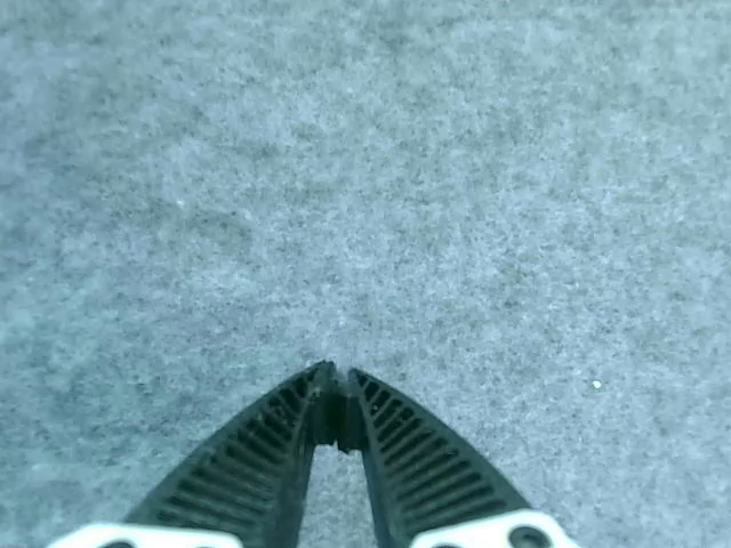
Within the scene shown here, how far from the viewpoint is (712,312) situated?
0.509 feet

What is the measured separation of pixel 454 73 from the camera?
16.3 cm

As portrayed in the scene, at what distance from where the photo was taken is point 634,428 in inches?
5.74

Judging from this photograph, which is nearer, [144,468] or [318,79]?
[144,468]

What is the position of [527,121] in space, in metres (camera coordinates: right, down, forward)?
(0.047, -0.048, 0.162)

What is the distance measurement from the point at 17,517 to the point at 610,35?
222 millimetres

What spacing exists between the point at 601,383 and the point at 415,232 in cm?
6.8

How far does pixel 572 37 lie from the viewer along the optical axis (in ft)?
0.559

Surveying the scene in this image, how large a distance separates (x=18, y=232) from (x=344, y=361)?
0.095 m

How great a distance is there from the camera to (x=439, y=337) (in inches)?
5.71

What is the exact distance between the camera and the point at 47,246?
5.53 inches

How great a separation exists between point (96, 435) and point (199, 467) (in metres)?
0.060

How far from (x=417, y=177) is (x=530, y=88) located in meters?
0.049

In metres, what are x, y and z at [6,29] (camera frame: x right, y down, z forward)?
(-0.110, -0.073, 0.151)

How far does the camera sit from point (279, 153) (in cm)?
15.2

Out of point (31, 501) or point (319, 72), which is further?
point (319, 72)

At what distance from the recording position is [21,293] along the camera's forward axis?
137 mm

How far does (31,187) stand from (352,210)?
0.089 meters

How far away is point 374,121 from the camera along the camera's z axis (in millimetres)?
157

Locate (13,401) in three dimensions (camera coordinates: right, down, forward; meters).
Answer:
(-0.093, 0.032, 0.132)
